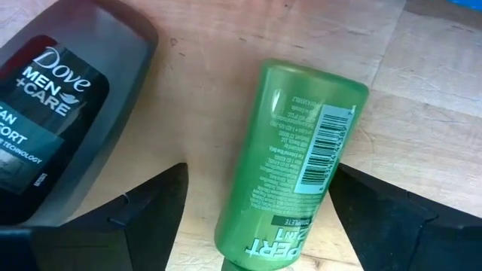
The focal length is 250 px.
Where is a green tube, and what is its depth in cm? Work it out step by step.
Pixel: (297, 173)
Edges: (238, 161), (328, 187)
Apparent size = sqrt((328 - 238)^2 + (187 - 161)^2) = 94 px
Actual size: about 3.3 cm
Depth = focal length * actual size / apparent size = 250 * 3.3 / 94 = 8.8 cm
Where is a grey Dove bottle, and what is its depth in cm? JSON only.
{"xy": [61, 98], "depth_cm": 7.1}
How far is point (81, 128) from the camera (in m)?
0.08
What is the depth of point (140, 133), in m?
0.10
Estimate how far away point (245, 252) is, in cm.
9.1
